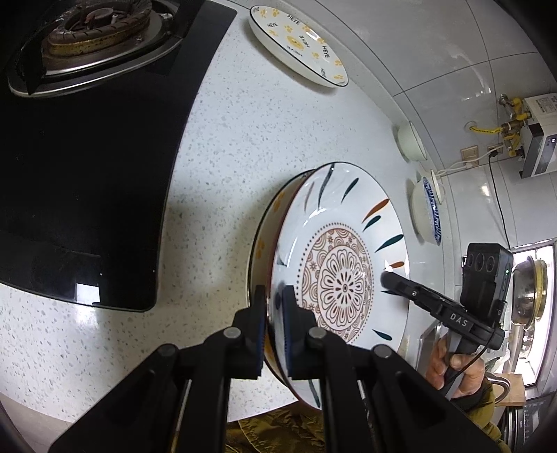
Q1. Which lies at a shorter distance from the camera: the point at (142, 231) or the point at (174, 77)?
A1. The point at (142, 231)

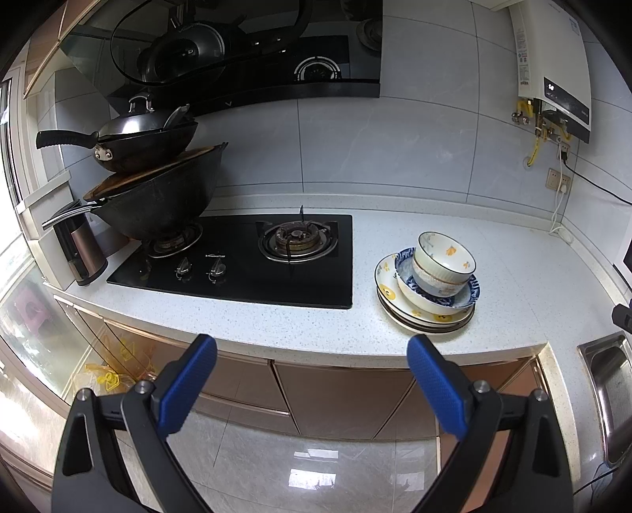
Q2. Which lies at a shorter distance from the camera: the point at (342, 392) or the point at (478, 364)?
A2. The point at (478, 364)

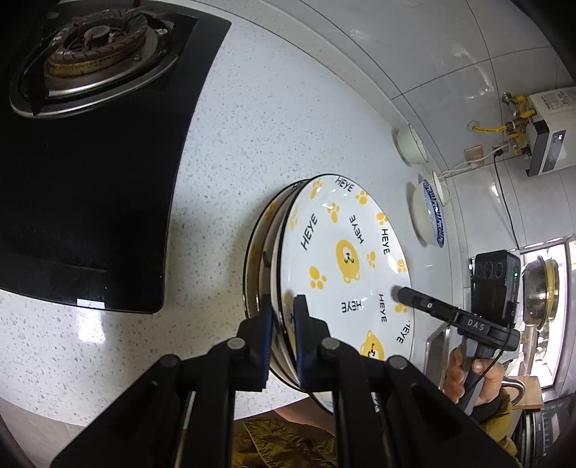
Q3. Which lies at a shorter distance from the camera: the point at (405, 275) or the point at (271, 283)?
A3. The point at (271, 283)

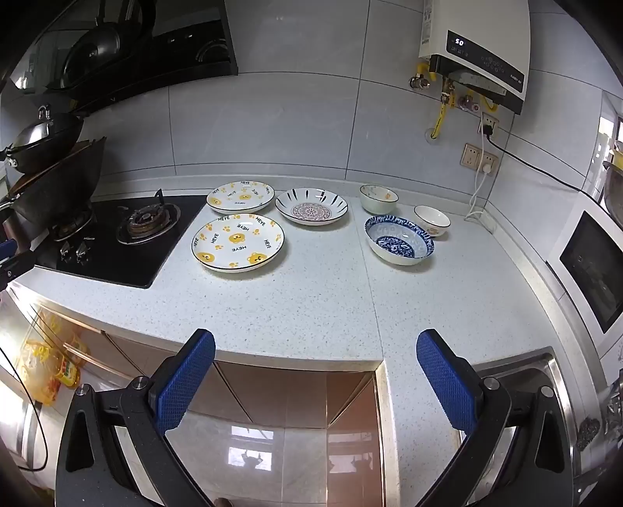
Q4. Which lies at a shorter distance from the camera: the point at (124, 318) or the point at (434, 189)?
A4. The point at (124, 318)

